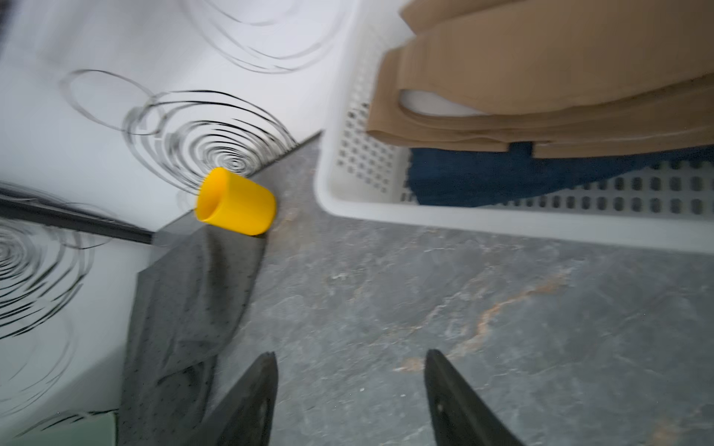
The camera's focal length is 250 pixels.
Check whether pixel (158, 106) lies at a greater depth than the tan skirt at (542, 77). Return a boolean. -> true
